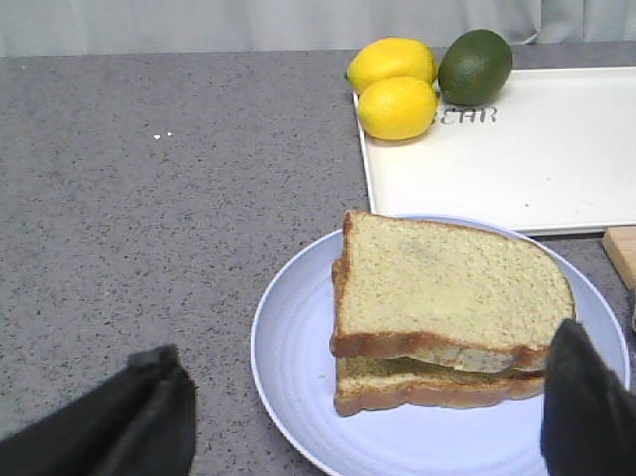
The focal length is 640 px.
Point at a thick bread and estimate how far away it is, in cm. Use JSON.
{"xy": [458, 297], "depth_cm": 37.0}
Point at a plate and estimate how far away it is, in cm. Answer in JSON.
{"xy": [410, 455], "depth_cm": 35.4}
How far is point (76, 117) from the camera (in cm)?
62.3
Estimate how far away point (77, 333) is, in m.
0.419
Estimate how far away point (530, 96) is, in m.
0.668
